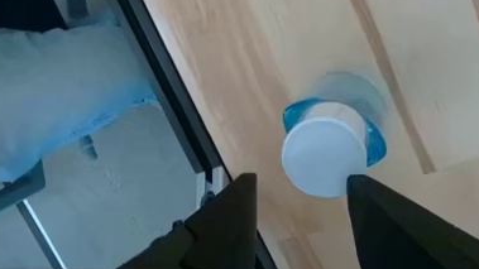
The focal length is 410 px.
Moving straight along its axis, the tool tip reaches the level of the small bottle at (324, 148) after 1.4 centimeters.
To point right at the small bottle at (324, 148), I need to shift 0.7 centimeters right and 0.6 centimeters up.
